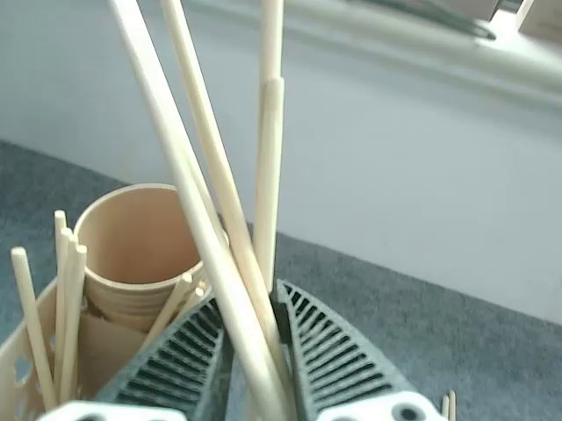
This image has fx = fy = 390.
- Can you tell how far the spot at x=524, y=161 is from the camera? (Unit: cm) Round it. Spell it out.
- Thirty-eight centimetres.
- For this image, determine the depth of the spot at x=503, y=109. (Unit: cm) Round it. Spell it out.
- Thirty-six centimetres.
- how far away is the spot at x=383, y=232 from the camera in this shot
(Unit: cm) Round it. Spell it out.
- Forty-seven centimetres.
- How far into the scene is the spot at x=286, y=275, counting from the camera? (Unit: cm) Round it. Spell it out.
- Forty-five centimetres.
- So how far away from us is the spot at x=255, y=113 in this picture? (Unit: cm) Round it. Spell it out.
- Forty-two centimetres.
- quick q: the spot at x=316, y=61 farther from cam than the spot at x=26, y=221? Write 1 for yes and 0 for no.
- 0
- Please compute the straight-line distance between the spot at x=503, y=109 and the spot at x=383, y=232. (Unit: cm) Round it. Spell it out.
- Eighteen centimetres.
